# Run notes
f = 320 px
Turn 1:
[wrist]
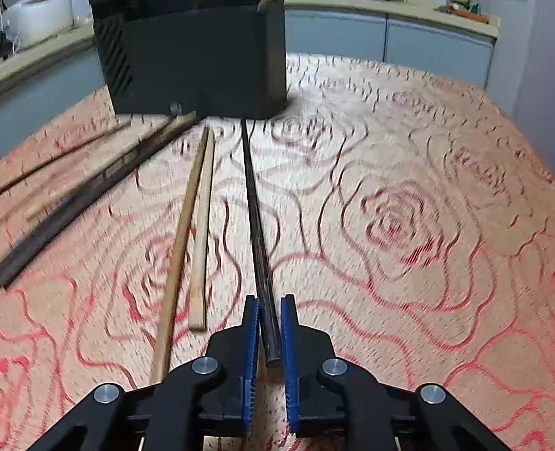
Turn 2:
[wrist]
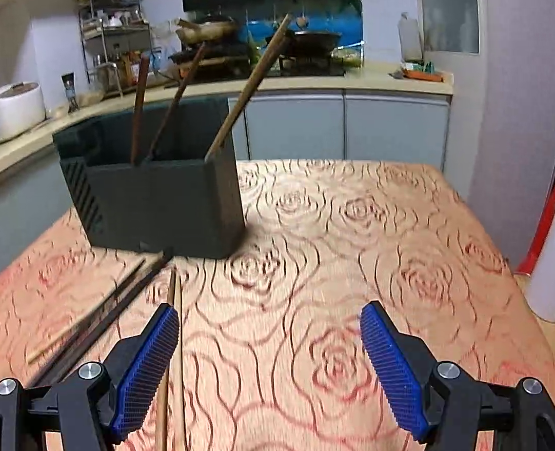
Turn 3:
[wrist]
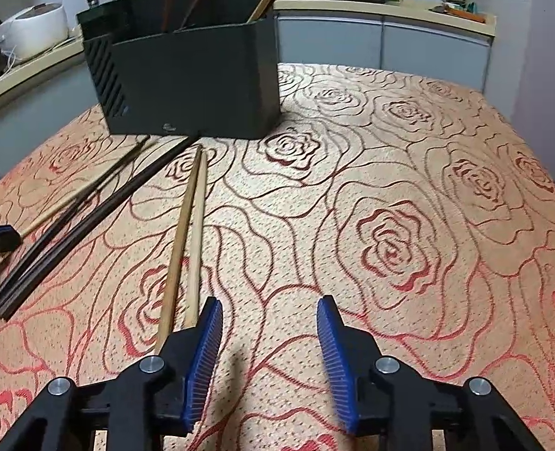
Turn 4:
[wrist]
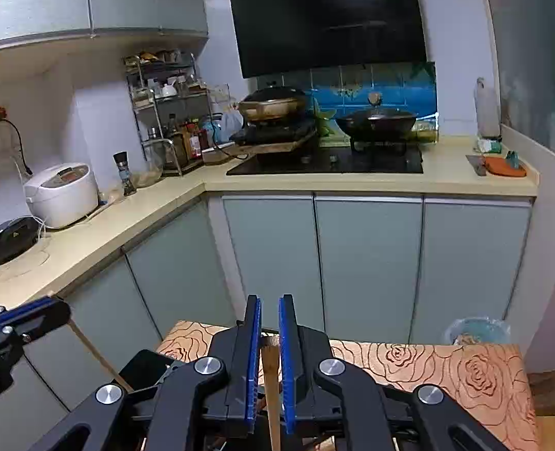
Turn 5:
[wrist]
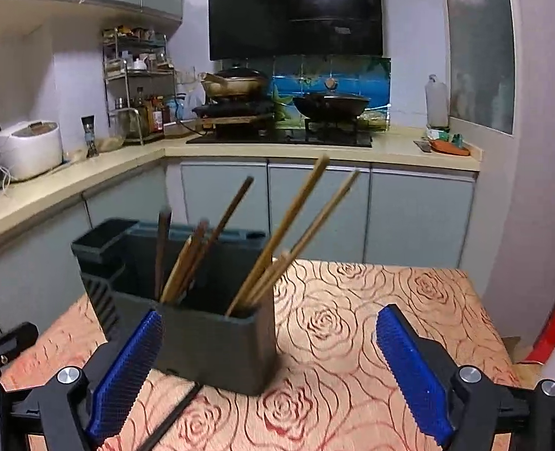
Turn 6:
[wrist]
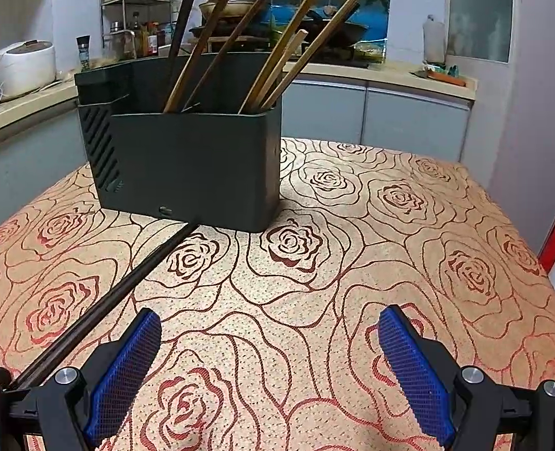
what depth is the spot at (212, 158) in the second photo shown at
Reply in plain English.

Roughly 28.4 cm from the viewpoint.

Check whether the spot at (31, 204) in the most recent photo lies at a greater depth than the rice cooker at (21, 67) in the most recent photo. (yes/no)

no

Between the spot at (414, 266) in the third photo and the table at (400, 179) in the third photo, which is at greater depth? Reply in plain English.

It would be the table at (400, 179) in the third photo.

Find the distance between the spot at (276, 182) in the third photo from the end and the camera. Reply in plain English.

Around 109.8 cm.

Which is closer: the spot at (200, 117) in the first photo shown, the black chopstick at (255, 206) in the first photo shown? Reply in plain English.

The closer one is the black chopstick at (255, 206) in the first photo shown.

